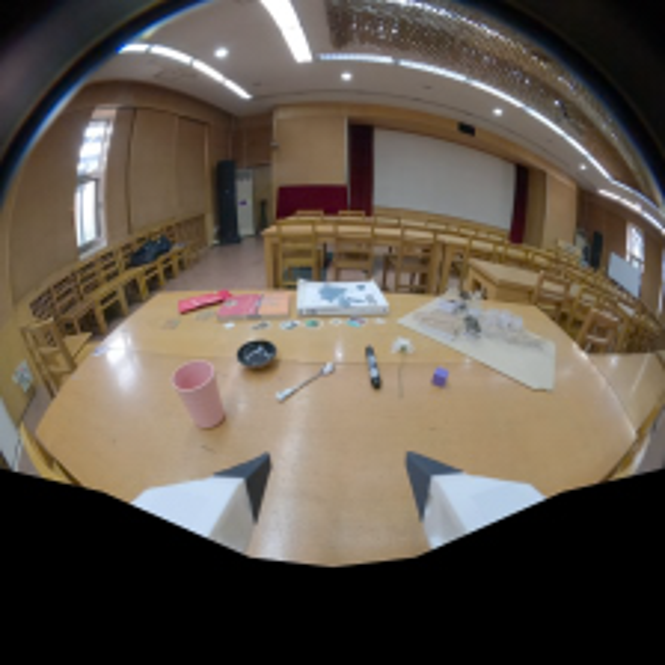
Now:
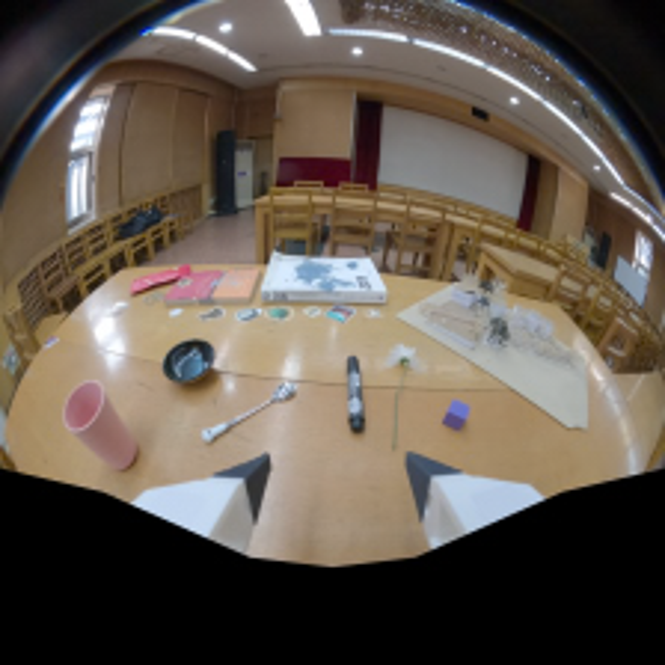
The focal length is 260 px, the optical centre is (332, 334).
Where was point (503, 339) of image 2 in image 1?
[476, 332]
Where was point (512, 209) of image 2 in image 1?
[503, 221]
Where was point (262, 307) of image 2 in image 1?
[299, 319]
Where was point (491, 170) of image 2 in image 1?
[480, 185]
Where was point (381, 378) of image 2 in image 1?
[388, 358]
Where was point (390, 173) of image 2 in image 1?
[384, 196]
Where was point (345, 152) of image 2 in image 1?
[341, 179]
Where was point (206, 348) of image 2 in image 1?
[269, 345]
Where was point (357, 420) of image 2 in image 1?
[376, 380]
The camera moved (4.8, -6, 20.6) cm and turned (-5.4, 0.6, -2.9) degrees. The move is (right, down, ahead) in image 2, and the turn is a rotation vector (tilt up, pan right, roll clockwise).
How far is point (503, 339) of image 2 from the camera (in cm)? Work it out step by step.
Match in image 1: (476, 332)
Lens distortion: too large to triangulate
Estimated depth ≈ 46.2 cm
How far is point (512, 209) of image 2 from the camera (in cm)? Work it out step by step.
Match in image 1: (503, 221)
Lens distortion: too large to triangulate
Estimated depth ≈ 510.3 cm
